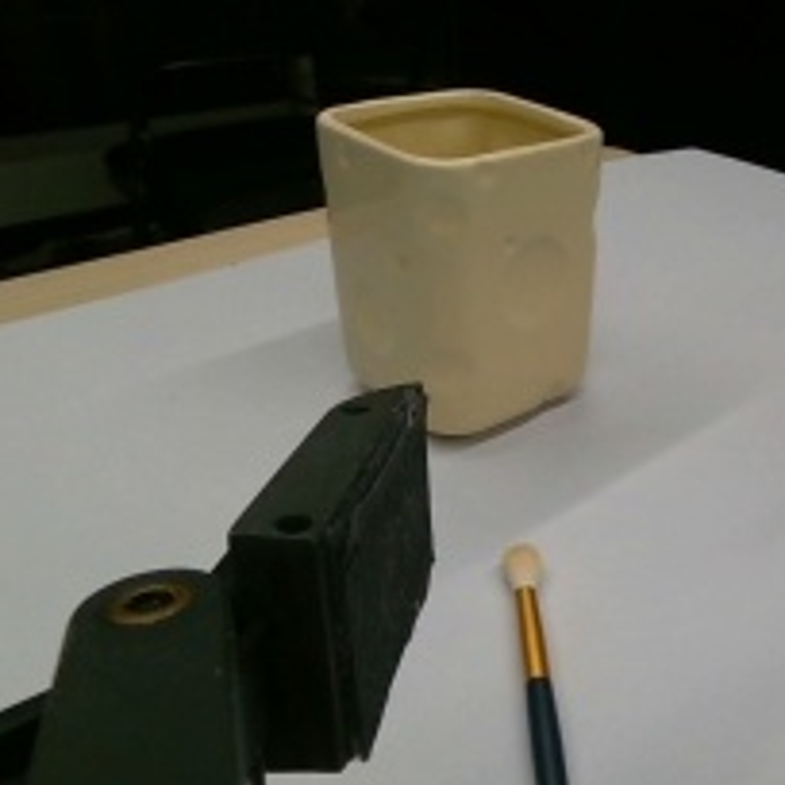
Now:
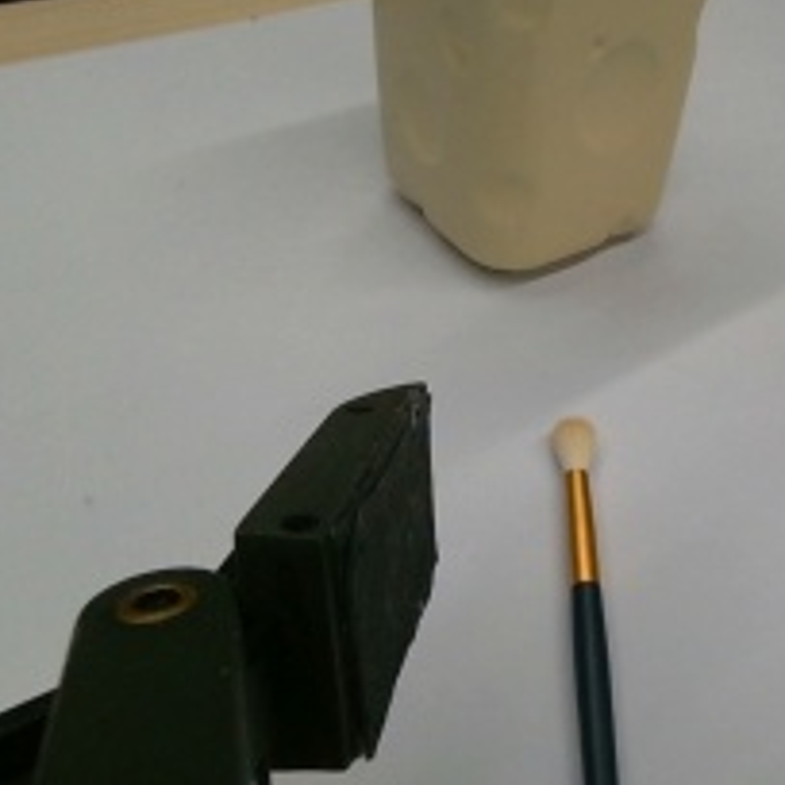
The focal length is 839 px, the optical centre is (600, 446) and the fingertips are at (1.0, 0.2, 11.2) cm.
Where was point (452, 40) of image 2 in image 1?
[392, 250]
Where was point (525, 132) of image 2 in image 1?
[459, 315]
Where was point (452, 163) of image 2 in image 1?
[402, 350]
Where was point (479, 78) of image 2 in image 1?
[417, 277]
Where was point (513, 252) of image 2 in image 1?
[461, 418]
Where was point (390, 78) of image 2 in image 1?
[346, 290]
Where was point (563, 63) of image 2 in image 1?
[484, 259]
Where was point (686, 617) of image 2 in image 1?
[633, 702]
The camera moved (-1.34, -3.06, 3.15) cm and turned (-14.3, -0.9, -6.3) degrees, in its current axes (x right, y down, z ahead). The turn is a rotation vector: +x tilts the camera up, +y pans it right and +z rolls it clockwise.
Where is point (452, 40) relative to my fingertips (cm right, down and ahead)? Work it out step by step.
Match in image 1: (392, 250)
Lens distortion: small
Without the rotation = (392, 250) rotated by (14.3, 0.9, 6.3) degrees = (423, -12)
Parallax in y = -12 - 40 = -52 px
Pixels from centre = -12 - 446 = -458 px
Depth = (focal length * move down - pixels from centre * move ahead) / parallax = (839 * (-3.06) - (-458) * 3.15) / (-52) = (-2567.34 - (-1442.7)) / (-52) = -1124.64 / (-52) = 21.6 cm
Right of the camera = (x - centre x) * depth / focal length = (452 - 600) * 21.6 / 839 = -3.8 cm
Down from the camera = (y - centre y) * depth / focal length = (40 - 446) * 21.6 / 839 = -10.5 cm
From the fingertips = (right, down, depth) - fingertips = (-3.8, -10.5, 21.6) - (1.0, 0.2, 11.2) = (-4.8, -10.7, 10.4) cm
Would closing now pinch that exact spot? no
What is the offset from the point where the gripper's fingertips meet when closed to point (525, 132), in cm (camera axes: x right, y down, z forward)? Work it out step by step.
Match in image 1: (459, 315)
Lens distortion: small
Without the rotation = (459, 315) rotated by (14.3, 0.9, 6.3) degrees = (491, 72)
Parallax in y = 72 - 132 = -60 px
Pixels from centre = 72 - 446 = -374 px
Depth = (focal length * move down - pixels from centre * move ahead) / parallax = (839 * (-3.06) - (-374) * 3.15) / (-60) = (-2567.34 - (-1178.1)) / (-60) = -1389.24 / (-60) = 23.2 cm
Right of the camera = (x - centre x) * depth / focal length = (525 - 600) * 23.2 / 839 = -2.1 cm
Down from the camera = (y - centre y) * depth / focal length = (132 - 446) * 23.2 / 839 = -8.7 cm
From the fingertips = (right, down, depth) - fingertips = (-2.1, -8.7, 23.2) - (1.0, 0.2, 11.2) = (-3.1, -8.9, 12.0) cm
Would closing now pinch that exact spot? no
